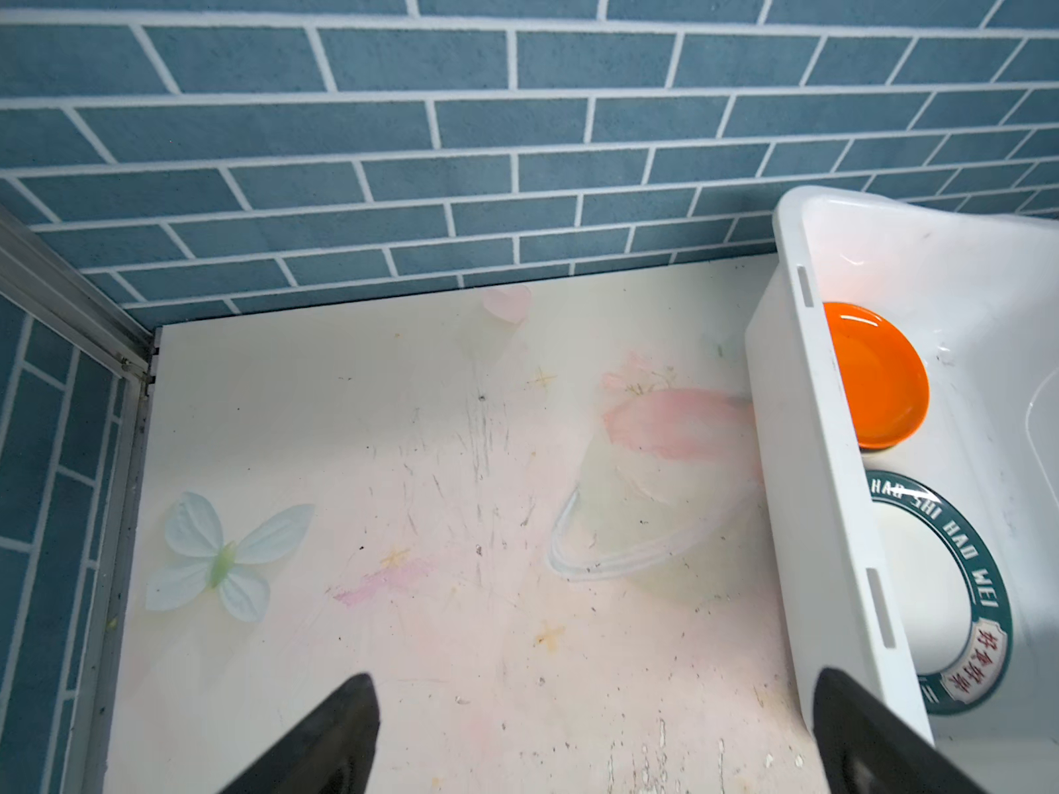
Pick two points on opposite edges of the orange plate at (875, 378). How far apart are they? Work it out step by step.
Physical size ≈ 13.3 cm
Opposite edges: (866, 309), (901, 442)
Size in the image = sqrt((901 - 866)^2 + (442 - 309)^2) = 138 px
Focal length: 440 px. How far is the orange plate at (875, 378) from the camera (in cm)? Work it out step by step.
Depth = focal length * physical size / size in the image = 440 * 13.3 / 138 = 42.4 cm
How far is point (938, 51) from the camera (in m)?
0.39
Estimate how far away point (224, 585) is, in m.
0.34
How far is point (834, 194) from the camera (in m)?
0.37
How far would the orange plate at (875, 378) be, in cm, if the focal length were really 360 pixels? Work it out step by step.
Depth = focal length * physical size / size in the image = 360 * 13.3 / 138 = 34.7 cm
